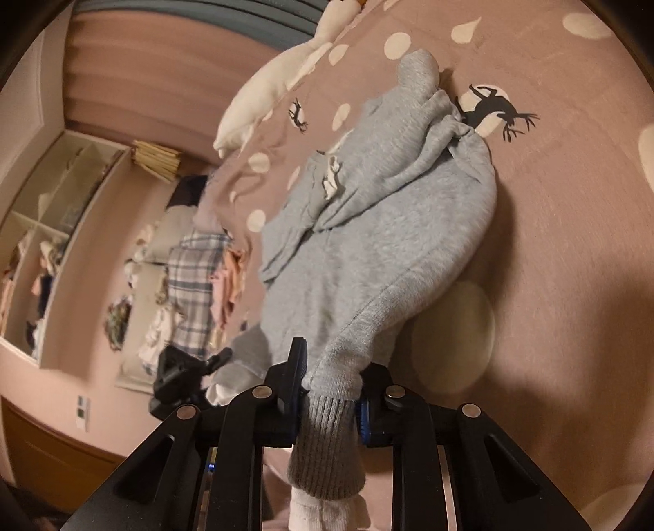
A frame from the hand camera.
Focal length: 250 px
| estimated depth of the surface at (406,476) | 4.5 centimetres |
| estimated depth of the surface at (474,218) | 12.0 centimetres |
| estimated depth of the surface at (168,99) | 98.9 centimetres |
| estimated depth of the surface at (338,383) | 8.1 centimetres |
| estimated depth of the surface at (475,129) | 14.4 centimetres |
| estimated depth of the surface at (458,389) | 11.1 centimetres |
